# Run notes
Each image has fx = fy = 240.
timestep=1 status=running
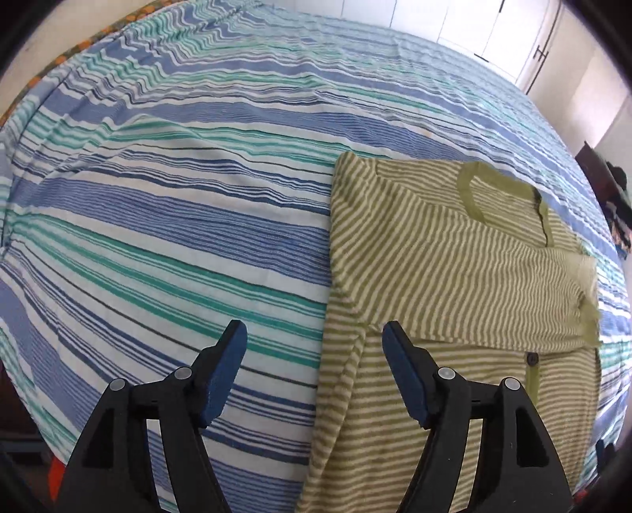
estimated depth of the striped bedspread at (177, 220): 0.197 metres
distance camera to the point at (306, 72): 0.356 metres
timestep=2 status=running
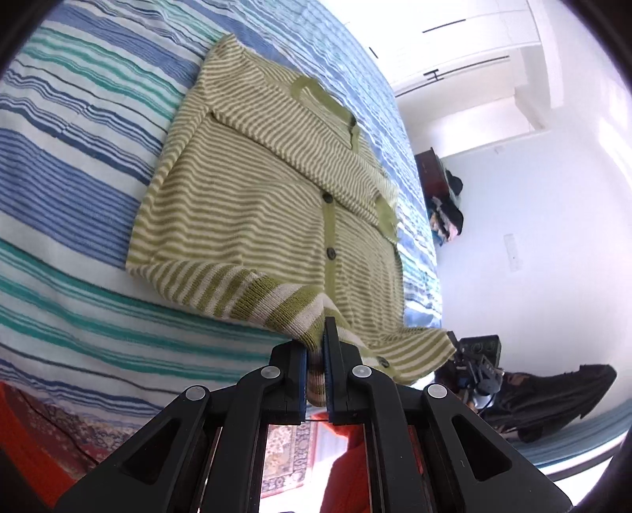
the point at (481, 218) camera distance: 1.846 metres
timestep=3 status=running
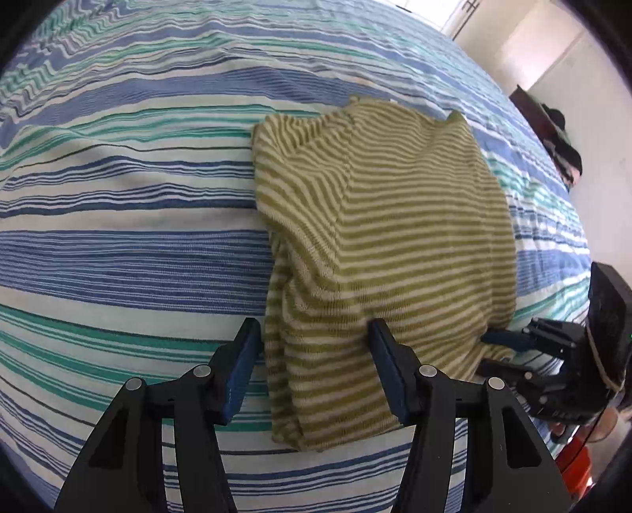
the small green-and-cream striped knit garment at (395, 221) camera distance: 0.148 metres
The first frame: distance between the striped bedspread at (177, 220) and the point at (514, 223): 0.378 metres
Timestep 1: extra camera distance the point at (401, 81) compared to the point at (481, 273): 0.192 metres
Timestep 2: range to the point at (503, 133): 1.831 metres
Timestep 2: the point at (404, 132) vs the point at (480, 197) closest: the point at (404, 132)
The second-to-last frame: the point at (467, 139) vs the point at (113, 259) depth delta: 2.062 metres
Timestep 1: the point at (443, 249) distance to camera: 0.201 metres
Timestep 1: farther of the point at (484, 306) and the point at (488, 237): the point at (488, 237)
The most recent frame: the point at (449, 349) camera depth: 0.137 metres
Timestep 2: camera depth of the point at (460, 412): 0.051 metres
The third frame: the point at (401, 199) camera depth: 0.153 metres
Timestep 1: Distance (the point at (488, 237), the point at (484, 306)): 0.083 metres
